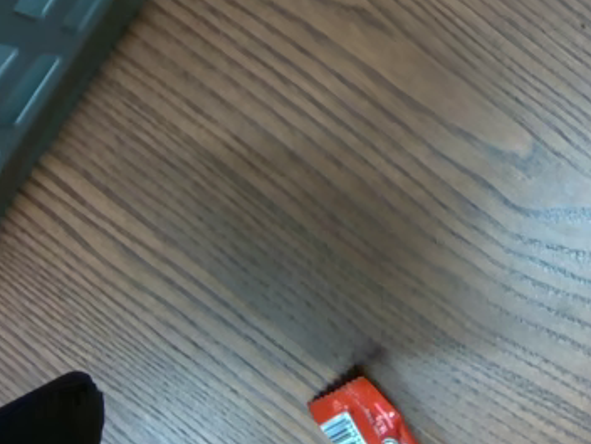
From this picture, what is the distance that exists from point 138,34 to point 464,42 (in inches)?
5.14

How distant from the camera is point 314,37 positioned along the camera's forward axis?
217mm

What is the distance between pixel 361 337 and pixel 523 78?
4.84 inches

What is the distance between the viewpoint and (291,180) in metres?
0.22

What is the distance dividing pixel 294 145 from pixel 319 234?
37 mm

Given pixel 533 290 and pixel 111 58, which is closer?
pixel 533 290

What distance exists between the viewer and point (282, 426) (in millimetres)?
236

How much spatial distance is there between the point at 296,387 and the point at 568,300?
0.12 meters

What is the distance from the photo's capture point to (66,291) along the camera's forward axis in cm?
24.8

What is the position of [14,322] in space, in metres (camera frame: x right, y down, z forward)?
(-0.118, 0.042, 0.254)

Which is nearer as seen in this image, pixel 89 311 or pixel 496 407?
pixel 496 407

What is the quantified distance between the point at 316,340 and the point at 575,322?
10.6 cm

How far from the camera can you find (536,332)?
0.692ft

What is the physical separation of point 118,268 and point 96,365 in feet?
0.14

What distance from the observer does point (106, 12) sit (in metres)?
0.21

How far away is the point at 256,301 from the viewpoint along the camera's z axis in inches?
9.15

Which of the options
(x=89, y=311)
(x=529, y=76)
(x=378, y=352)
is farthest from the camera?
(x=89, y=311)

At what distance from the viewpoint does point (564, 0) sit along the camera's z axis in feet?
0.64

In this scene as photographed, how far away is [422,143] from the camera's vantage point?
0.697 ft

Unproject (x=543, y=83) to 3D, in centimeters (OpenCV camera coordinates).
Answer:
(9.7, -5.4, 20.1)

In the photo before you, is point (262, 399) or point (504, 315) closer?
point (504, 315)

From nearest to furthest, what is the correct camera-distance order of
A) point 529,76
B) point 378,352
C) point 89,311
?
point 529,76 → point 378,352 → point 89,311

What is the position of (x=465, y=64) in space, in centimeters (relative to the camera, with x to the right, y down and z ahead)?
(6.7, -6.2, 20.6)
